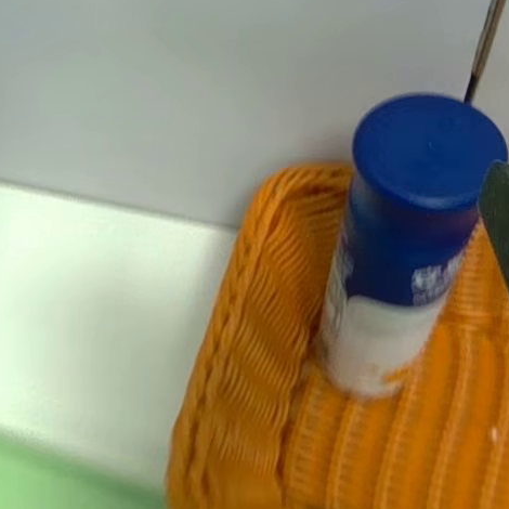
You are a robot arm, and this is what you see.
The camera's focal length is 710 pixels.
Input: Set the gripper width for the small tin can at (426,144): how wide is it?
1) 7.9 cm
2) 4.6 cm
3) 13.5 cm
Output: 2
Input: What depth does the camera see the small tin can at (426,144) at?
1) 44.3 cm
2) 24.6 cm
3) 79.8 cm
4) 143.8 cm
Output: 2
